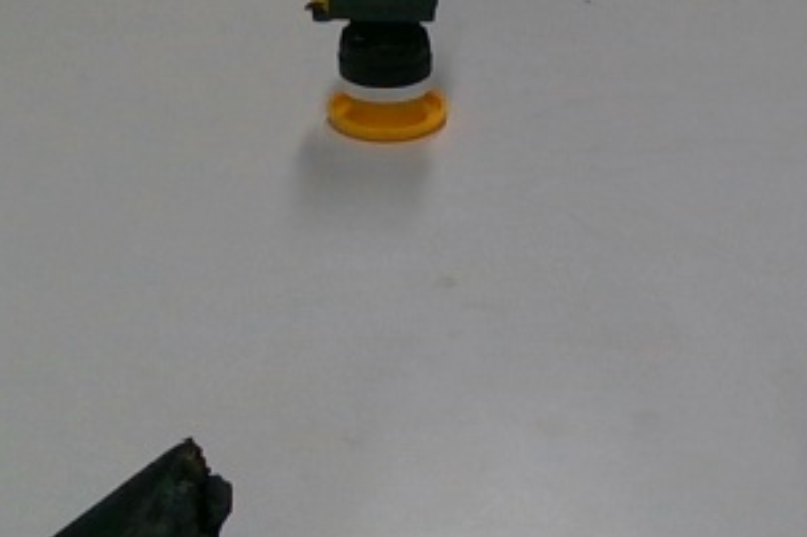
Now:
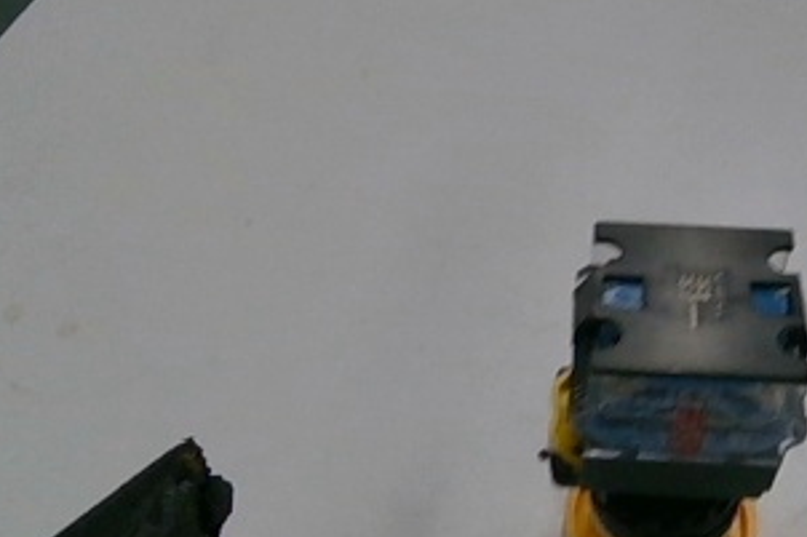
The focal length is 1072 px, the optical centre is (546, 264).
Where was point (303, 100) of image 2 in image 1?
[132, 6]
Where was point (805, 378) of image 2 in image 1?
out of view
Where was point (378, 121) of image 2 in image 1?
[189, 12]
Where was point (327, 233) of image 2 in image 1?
[155, 53]
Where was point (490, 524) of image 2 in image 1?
[278, 145]
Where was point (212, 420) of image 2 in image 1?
[78, 120]
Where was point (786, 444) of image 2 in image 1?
out of view
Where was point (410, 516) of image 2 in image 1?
[223, 145]
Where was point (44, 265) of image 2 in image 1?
out of view
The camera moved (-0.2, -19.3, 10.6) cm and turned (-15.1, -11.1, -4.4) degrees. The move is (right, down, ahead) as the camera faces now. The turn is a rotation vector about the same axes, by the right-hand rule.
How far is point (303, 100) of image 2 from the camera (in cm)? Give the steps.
In image 1: (132, 6)
Lens distortion: small
With the camera's turn undone = (132, 6) rotated by (15.1, 11.1, 4.4) degrees = (360, -323)
Disparity in y = -323 - 100 = -423 px
Pixels from centre = -323 - 264 = -587 px
Depth = (focal length * move down - pixels from centre * move ahead) / disparity = (1072 * (-19.3) - (-587) * 10.6) / (-423) = (-20689.6 - (-6222.2)) / (-423) = -14467.4 / (-423) = 34.2 cm
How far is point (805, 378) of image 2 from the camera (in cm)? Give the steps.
In image 1: out of view, so can't triangulate
Estimated depth ~ 15.3 cm
